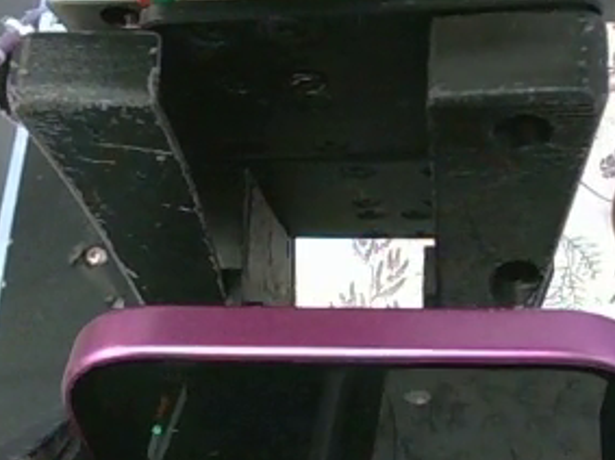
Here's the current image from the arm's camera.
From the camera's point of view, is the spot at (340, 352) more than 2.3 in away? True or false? true
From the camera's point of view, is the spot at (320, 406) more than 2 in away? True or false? true
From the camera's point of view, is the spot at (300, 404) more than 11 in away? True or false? false
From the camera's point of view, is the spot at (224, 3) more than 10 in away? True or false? false
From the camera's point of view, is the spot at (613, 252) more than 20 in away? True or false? false
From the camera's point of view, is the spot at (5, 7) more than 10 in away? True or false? true
